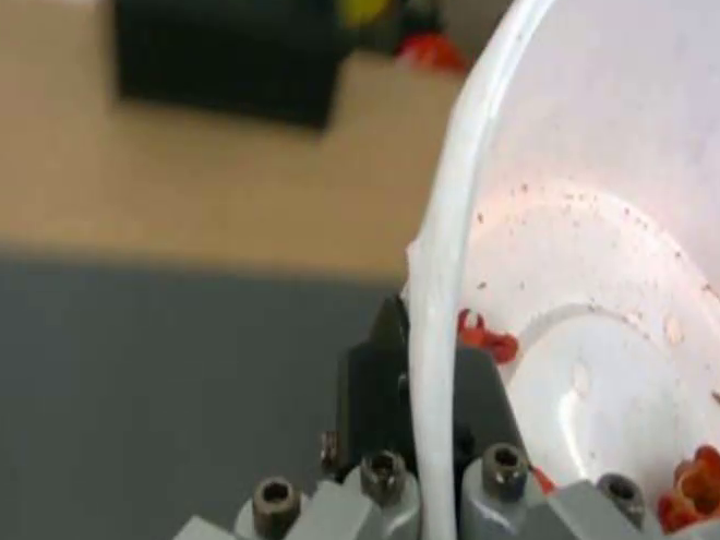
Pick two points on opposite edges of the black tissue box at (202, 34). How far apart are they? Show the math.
Actual span ≈ 19.8 cm
Edges: (114, 33), (343, 36)
Span in the image = √((343 − 114)² + (36 − 33)²) = 229 px
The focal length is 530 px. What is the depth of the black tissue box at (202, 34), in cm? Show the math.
Distance = focal length × actual span ÷ span in the image = 530 × 19.8 ÷ 229 = 45.8 cm
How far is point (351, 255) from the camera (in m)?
0.486
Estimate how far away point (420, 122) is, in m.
0.605
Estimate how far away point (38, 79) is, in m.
0.492
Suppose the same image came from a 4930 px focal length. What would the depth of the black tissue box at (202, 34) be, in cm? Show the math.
Distance = focal length × actual span ÷ span in the image = 4930 × 19.8 ÷ 229 = 426.3 cm
